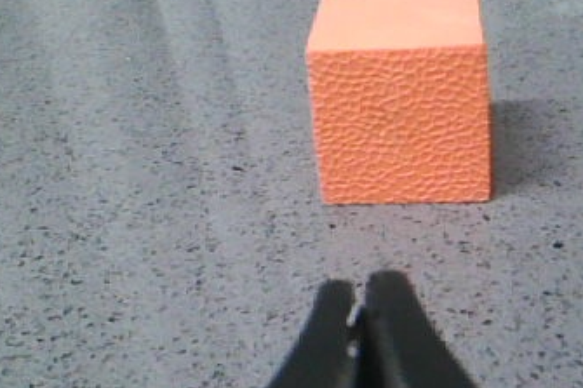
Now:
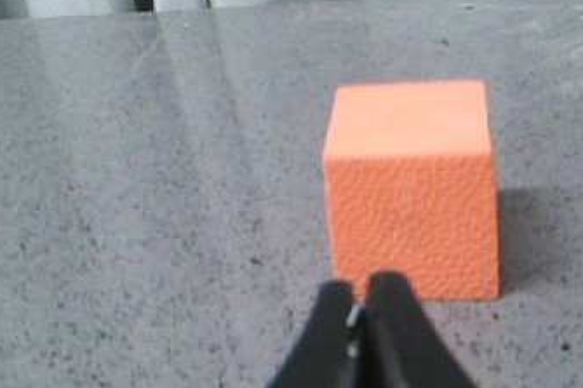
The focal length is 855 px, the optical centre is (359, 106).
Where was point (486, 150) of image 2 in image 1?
[478, 44]
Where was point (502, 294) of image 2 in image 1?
[493, 197]
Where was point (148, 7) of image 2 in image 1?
out of view
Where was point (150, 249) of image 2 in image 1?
[128, 158]
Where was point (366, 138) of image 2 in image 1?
[352, 31]
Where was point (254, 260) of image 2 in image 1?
[237, 167]
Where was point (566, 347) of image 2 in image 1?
[559, 244]
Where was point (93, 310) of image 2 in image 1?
[66, 214]
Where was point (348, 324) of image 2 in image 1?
on the gripper
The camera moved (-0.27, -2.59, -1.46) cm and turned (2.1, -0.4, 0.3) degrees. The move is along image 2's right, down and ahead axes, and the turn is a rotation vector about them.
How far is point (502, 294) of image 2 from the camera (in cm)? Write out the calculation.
In image 1: (493, 197)
Lens distortion: small
With the camera's turn undone = (493, 197) rotated by (-2.1, 0.4, -0.3) degrees = (500, 228)
Disparity in y = 228 - 294 = -66 px
Pixels from centre = 228 - 106 = 122 px
Depth = (focal length * move down - pixels from centre * move ahead) / disparity = (855 * (-2.59) - 122 * (-1.46)) / (-66) = (-2214.45 - (-178.12)) / (-66) = -2036.33 / (-66) = 30.9 cm
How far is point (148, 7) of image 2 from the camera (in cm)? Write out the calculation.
In image 1: out of view, so can't triangulate
Depth ≈ 70.0 cm
